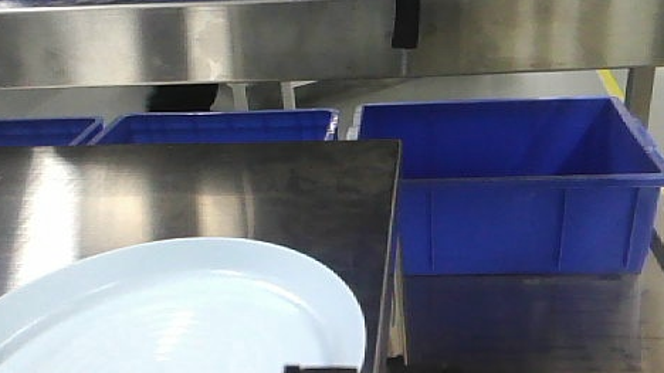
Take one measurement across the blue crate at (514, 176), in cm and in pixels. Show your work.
Real size ≈ 29.5 cm
Edges: (514, 101), (515, 273)
Apparent size = √((515 - 514)² + (273 - 101)²) = 172 px
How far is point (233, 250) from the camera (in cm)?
36.7
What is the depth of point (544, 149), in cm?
120.8
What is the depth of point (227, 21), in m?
0.507
